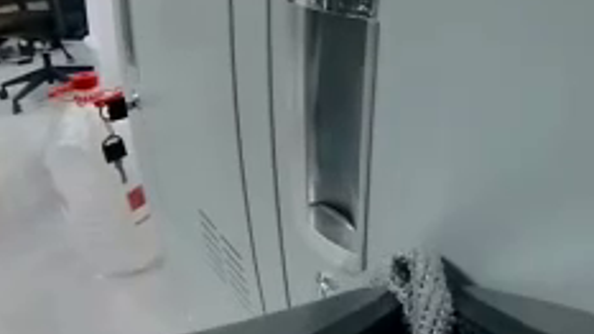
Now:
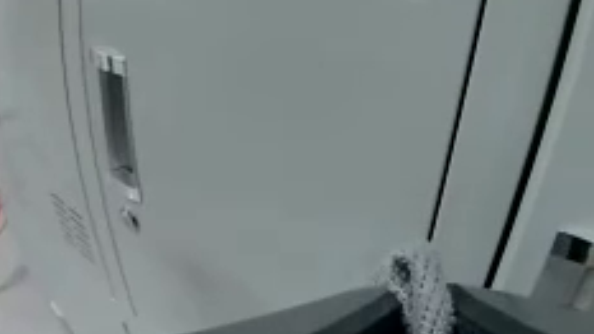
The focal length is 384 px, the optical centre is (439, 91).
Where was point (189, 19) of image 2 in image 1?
out of view
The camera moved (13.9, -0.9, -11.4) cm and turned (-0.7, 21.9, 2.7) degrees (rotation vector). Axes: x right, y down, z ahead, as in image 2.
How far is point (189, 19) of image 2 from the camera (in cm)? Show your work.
Match in image 1: out of view, so can't triangulate
Estimated depth ~ 17.6 cm
